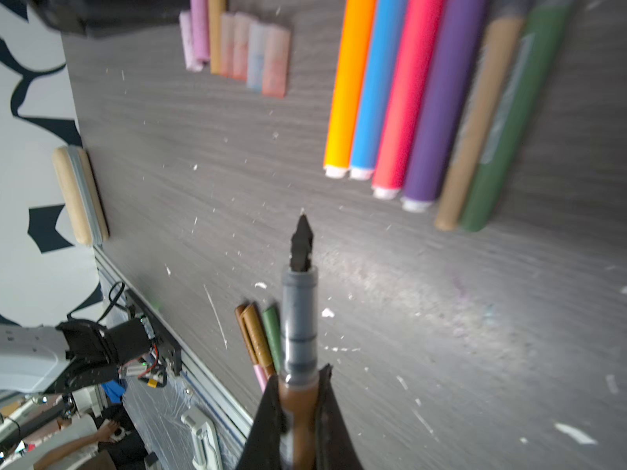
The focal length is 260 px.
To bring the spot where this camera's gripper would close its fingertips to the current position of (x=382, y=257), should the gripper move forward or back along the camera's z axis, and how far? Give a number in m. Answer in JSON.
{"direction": "forward", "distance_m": 0.072}

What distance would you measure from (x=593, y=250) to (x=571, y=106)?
0.173 ft

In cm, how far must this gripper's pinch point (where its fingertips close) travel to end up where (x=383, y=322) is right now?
9.7

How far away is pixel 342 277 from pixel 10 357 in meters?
0.39

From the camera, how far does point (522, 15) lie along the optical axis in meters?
0.10

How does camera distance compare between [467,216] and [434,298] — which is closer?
[467,216]

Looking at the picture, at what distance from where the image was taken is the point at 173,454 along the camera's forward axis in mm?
565

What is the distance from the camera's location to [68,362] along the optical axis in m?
0.33

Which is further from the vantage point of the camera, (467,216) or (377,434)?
(377,434)

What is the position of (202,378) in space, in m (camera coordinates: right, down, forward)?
(-0.164, 0.198, 0.377)

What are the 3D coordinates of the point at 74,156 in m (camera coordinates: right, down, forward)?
(-0.437, -0.136, 0.458)

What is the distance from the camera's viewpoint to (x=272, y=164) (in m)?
0.20

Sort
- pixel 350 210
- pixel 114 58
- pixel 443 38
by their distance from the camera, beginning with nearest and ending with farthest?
1. pixel 443 38
2. pixel 350 210
3. pixel 114 58

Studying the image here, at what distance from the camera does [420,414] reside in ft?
0.57

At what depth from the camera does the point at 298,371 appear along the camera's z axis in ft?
0.27

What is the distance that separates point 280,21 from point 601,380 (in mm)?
242

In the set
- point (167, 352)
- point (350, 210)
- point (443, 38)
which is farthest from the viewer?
point (167, 352)

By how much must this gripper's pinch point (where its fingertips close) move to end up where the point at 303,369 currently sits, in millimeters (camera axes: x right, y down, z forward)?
(3, -12, -12)

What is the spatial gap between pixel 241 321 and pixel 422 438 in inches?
6.67

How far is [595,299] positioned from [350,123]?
129 millimetres

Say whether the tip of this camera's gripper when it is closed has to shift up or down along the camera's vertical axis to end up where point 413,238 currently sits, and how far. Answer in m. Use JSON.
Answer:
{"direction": "up", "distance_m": 0.049}

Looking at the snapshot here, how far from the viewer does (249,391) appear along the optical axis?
305 millimetres

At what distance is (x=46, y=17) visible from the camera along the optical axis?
168 mm

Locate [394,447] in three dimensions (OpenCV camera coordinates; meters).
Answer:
(0.059, 0.145, 0.194)

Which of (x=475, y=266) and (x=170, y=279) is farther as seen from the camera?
(x=170, y=279)

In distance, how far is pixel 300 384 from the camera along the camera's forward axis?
3.19 inches

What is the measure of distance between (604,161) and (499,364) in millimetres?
96
